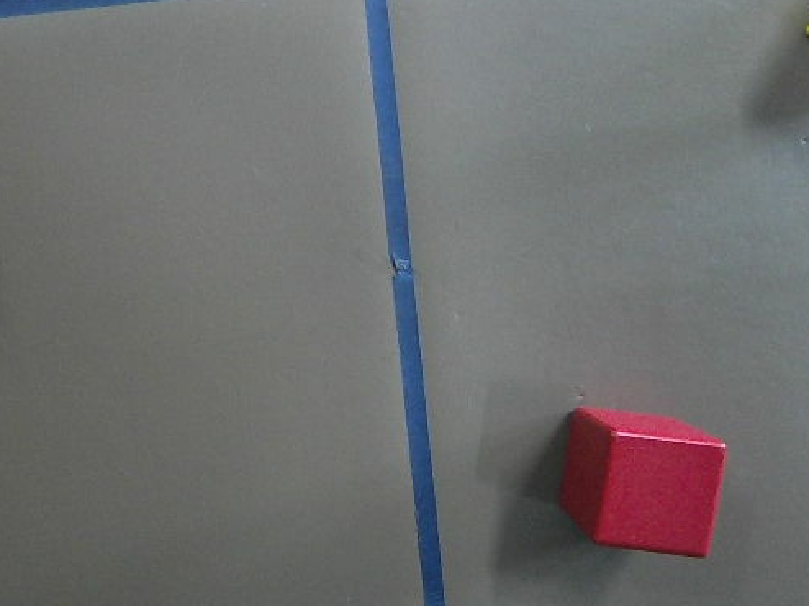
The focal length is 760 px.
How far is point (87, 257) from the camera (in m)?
0.346
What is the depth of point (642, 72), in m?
0.343
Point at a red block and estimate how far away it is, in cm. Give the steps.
Pixel: (644, 480)
Edge pixels: (561, 472), (721, 491)
Apparent size = √((721 - 561)² + (491 - 472)²) = 161 px
Real size ≈ 6.7 cm
Depth = focal length × real size / apparent size = 760 × 6.7 / 161 = 31.6 cm
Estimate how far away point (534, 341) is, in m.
0.352
